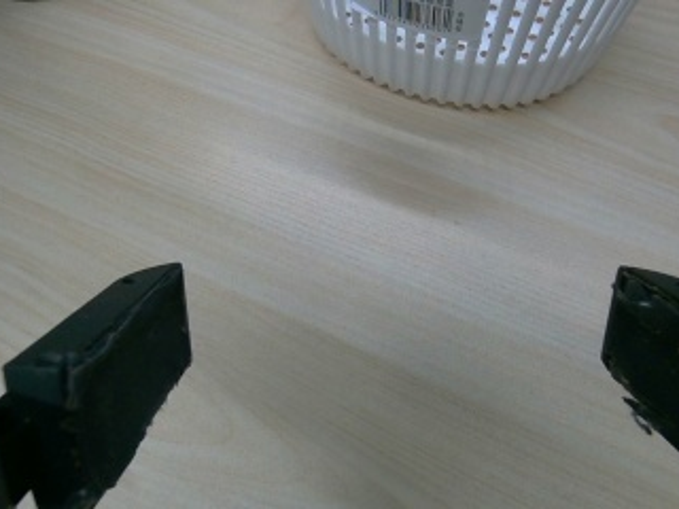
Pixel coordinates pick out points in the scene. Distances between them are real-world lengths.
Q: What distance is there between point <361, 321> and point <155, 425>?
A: 0.083 metres
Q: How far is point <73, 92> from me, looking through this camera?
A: 0.230 metres
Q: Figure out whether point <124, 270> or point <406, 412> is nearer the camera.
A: Point <406, 412>
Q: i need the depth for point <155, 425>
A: 0.167 metres
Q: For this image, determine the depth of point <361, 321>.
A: 0.175 metres
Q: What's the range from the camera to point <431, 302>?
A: 0.176 metres
